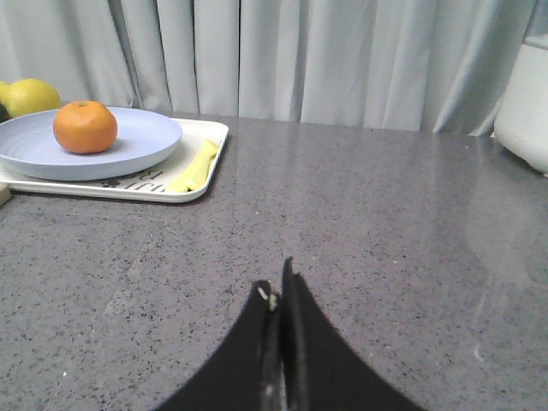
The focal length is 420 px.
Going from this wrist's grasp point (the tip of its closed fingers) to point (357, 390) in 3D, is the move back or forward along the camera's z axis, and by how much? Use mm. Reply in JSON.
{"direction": "back", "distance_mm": 51}

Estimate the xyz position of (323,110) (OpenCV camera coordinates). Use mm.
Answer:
(92, -151, 745)

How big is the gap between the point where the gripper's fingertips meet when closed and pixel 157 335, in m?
0.193

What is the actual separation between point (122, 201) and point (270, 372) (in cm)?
40.7

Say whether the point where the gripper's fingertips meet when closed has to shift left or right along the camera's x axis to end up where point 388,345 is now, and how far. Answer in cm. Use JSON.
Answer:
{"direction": "right", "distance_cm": 7.6}

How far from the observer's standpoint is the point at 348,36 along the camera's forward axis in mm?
690

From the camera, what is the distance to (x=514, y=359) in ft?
0.936

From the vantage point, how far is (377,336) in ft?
0.969

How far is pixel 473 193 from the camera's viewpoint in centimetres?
52.6

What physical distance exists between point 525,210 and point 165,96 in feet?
1.970

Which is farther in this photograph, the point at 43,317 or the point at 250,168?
the point at 250,168

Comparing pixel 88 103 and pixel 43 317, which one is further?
pixel 88 103

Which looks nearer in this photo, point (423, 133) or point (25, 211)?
point (25, 211)

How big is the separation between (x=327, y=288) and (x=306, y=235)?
0.081 m

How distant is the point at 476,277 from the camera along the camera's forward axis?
36.6 cm

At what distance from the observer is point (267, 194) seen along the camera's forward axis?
0.486m

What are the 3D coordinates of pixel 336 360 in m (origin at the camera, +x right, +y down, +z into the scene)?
(0.011, 0.029, 0.074)

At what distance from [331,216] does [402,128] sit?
0.370 m

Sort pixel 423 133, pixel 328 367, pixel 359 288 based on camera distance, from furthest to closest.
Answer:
pixel 423 133 > pixel 359 288 > pixel 328 367

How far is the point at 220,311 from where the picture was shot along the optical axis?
0.999 ft

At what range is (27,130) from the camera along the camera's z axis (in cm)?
56.7

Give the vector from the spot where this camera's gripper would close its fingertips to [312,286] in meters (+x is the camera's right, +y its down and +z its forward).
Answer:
(0.030, 0.041, 0.223)

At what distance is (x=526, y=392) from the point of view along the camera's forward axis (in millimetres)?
260

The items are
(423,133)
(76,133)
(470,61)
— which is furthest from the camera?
(423,133)

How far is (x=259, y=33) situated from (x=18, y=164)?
0.426 meters

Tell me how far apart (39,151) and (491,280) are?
1.758ft

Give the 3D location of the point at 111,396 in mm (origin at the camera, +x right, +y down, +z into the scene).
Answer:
(-89, 113, 239)
